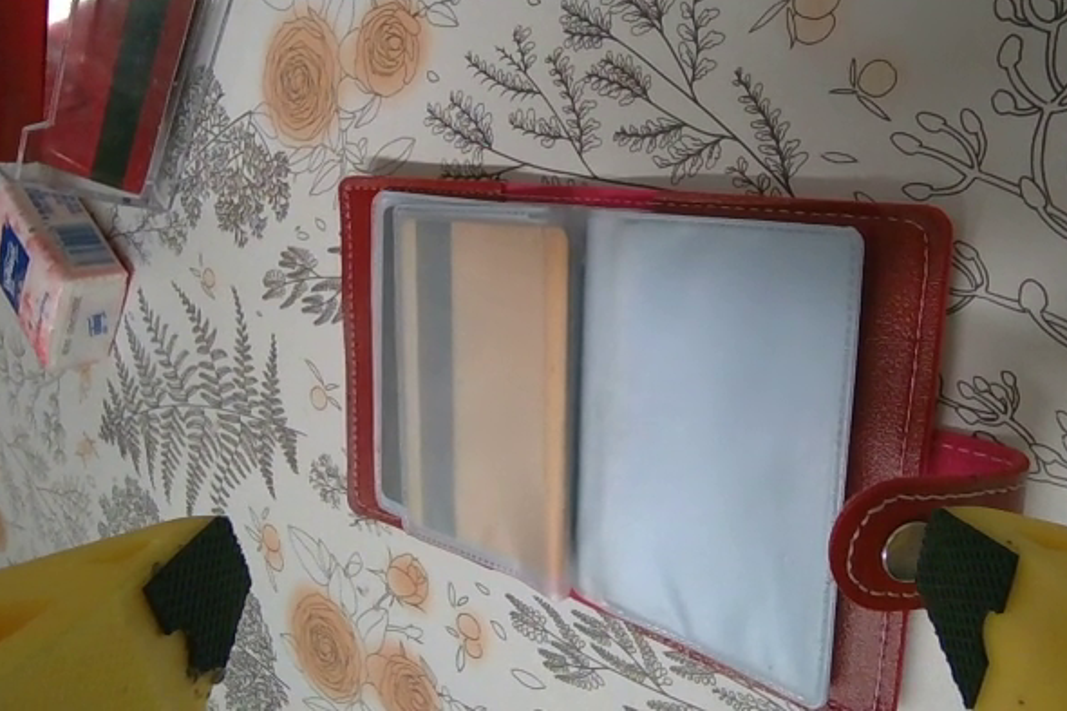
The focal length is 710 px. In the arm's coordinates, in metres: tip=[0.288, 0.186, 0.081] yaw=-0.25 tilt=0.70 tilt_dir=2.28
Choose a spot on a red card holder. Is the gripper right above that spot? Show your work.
Red card holder: at (908, 236)
Spot straight below the gripper: (750, 434)
Gap right in the picture ≈ 0.029 m
Gap up in the picture ≈ 0.040 m
Picture right, in the arm's axes = (cos(yaw), sin(yaw)) = (cos(-0.25), sin(-0.25)) = (0.969, -0.247)
Picture up, in the arm's axes = (-sin(yaw), cos(yaw)) = (0.247, 0.969)
Move = gap right × picture right + gap up × picture up = 0.029 × (0.969, -0.247) + 0.040 × (0.247, 0.969) = (0.038, 0.032) m
Target = tip + move = (0.288, 0.186) + (0.038, 0.032) = (0.326, 0.218) m
Distance to move = √(0.038² + 0.032²) = 0.050 m
Lined up (within 0.02 m)? 0.050 ≥ 0.02, so no
